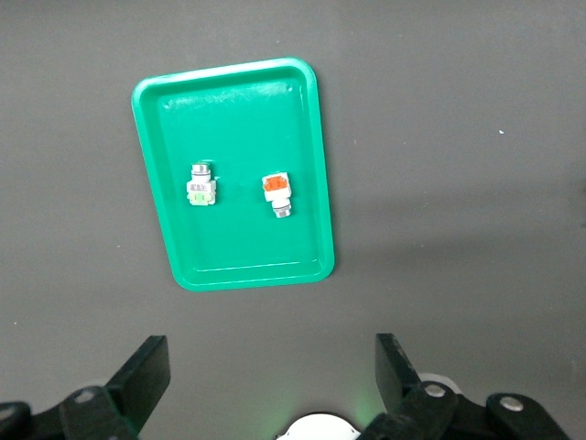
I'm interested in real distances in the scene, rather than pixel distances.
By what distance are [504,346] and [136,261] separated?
65.3cm

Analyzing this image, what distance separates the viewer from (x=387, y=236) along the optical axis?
0.565 meters

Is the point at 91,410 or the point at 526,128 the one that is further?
the point at 526,128

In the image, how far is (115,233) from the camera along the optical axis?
593 mm

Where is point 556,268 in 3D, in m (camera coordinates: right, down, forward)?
(0.416, 0.071, 0.562)

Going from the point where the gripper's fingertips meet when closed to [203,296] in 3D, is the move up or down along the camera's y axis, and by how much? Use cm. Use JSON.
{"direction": "down", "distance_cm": 6.5}

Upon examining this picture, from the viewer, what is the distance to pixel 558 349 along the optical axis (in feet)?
1.988

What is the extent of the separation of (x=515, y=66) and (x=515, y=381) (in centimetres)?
52.9

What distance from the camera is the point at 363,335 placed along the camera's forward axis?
0.622m

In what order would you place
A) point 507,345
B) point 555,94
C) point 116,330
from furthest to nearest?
point 116,330 → point 507,345 → point 555,94

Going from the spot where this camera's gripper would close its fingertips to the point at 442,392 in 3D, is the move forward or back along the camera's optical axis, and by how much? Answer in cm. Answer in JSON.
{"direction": "back", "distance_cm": 6.2}

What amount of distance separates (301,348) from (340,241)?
0.710ft

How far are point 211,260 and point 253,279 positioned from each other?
7.9 cm

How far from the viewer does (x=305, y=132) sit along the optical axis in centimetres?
52.1

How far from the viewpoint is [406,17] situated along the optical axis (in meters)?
0.470

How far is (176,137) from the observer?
0.538 meters

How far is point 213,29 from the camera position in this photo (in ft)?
1.608

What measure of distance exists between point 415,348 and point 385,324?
0.244 feet

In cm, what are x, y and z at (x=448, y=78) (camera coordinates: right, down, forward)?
(21.2, -20.2, 48.9)

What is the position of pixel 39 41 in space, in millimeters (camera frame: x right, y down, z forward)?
(-370, -263, 510)

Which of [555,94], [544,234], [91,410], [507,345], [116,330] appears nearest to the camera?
[91,410]

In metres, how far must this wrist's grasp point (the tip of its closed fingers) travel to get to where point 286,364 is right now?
0.526

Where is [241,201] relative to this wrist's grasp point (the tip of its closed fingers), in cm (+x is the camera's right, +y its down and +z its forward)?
(-7.6, -9.8, 39.8)

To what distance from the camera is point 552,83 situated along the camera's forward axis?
483 mm

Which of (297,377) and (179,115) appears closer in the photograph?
(179,115)

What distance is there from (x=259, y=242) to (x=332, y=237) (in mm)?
122
